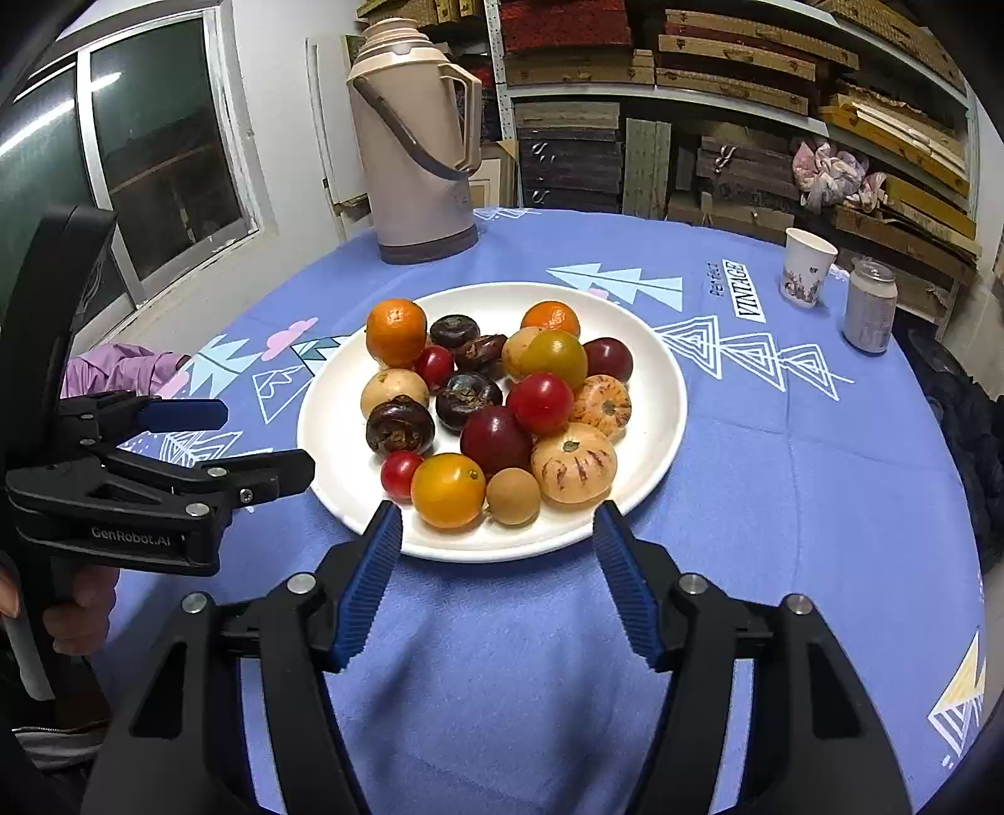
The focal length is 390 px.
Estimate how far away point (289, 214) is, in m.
1.20
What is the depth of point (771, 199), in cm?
89.3
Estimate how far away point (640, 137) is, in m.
1.01
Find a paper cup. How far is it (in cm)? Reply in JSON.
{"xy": [810, 256], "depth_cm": 30.1}
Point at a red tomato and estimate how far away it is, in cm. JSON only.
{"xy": [541, 400], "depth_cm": 19.2}
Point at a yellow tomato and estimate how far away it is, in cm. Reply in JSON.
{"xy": [447, 485], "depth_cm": 17.8}
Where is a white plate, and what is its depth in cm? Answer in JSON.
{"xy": [329, 431], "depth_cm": 24.5}
